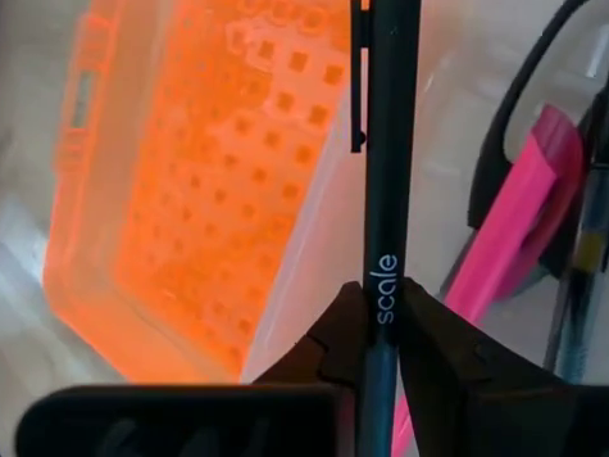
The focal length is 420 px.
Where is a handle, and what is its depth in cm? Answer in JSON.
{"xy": [492, 161], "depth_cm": 12.8}
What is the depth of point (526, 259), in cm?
11.8
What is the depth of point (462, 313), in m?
0.12
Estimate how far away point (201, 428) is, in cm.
3.5
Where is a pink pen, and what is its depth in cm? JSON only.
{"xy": [544, 180], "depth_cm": 10.7}
